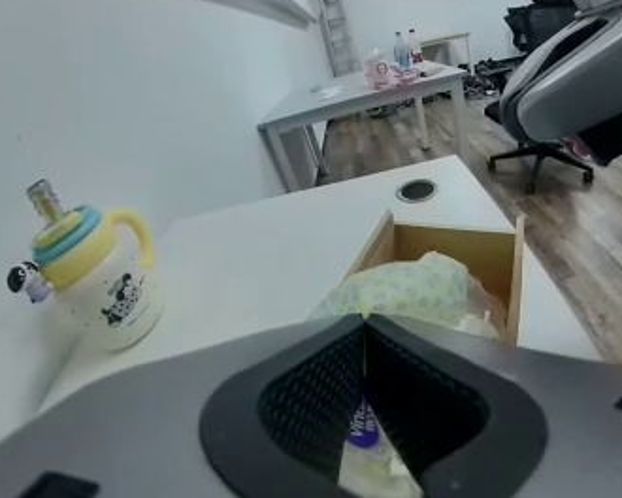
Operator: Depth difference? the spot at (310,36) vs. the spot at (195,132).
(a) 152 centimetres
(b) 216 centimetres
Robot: (b)
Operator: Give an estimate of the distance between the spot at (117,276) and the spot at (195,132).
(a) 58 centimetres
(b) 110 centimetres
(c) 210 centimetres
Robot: (a)
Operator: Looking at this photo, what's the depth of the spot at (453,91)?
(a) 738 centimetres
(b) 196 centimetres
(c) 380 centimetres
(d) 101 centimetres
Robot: (d)
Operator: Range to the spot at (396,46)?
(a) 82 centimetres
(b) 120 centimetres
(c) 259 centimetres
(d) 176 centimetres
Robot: (b)
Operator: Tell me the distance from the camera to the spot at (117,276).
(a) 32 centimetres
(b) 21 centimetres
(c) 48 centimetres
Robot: (a)
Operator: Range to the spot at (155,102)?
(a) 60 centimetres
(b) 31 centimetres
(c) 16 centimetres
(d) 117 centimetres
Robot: (a)
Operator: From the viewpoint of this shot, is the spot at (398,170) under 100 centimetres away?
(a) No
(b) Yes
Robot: (b)
